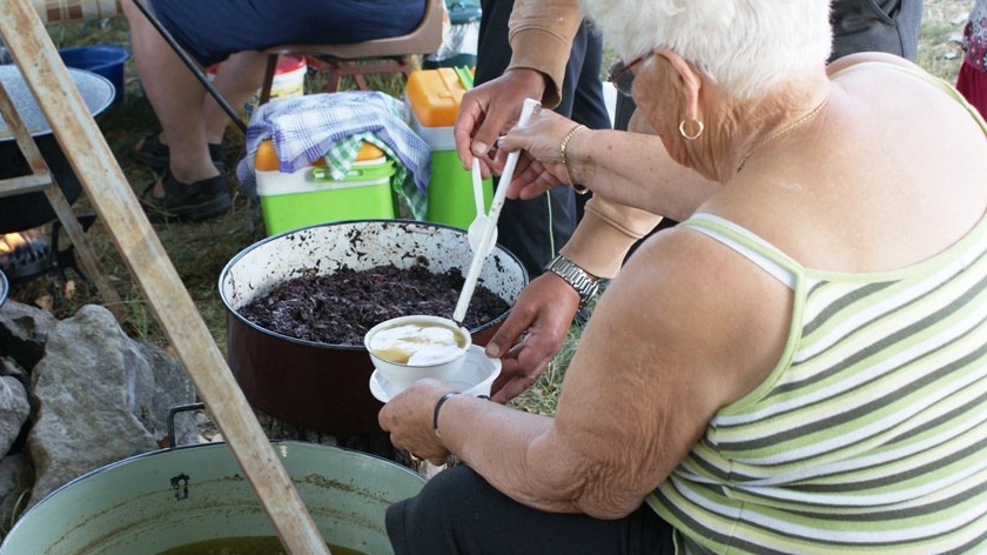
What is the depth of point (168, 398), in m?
3.13
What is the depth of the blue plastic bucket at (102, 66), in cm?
516.8
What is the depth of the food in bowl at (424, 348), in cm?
214.8
